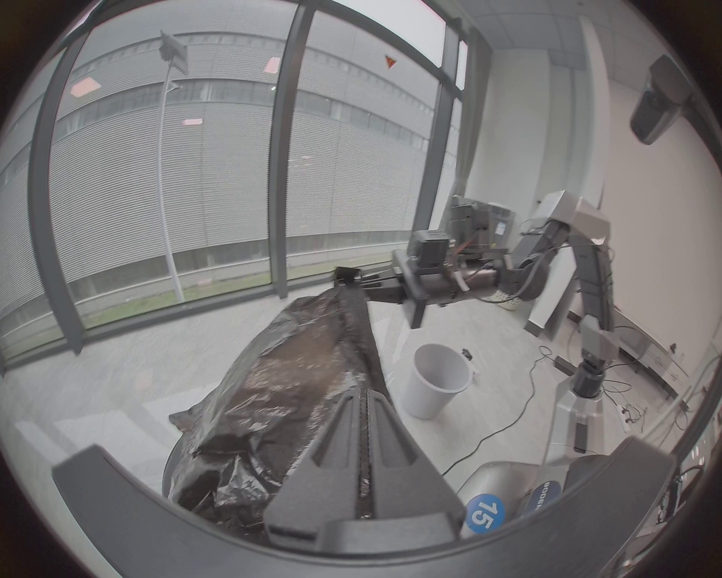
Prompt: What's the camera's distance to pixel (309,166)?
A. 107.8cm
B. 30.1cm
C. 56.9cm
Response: A

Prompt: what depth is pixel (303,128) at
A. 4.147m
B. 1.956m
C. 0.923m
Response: C

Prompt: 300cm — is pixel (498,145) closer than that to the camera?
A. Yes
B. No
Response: A

